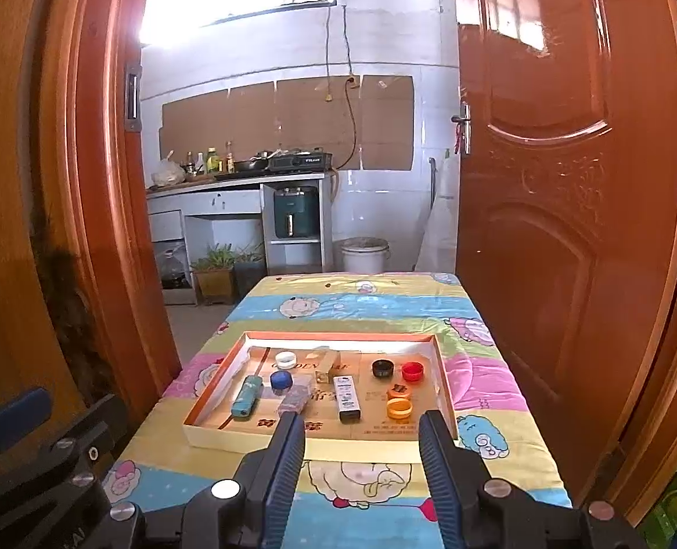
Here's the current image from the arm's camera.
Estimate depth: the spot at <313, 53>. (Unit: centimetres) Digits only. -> 207.5
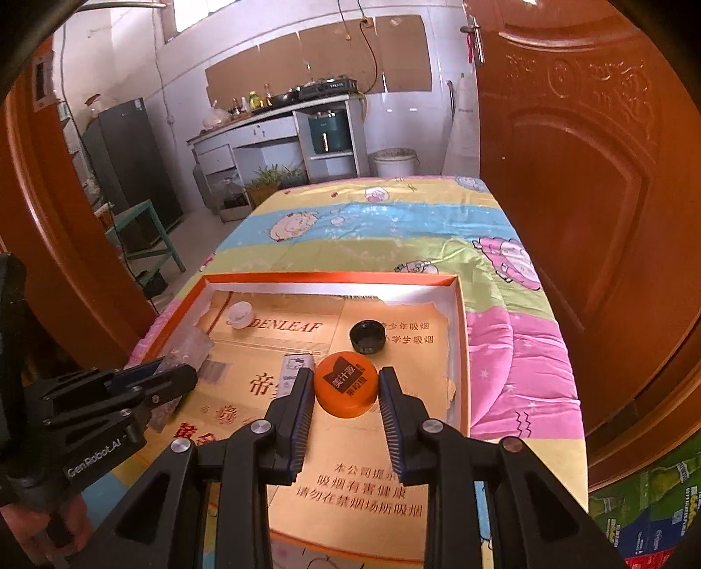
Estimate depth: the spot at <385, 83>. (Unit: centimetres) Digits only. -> 139.7
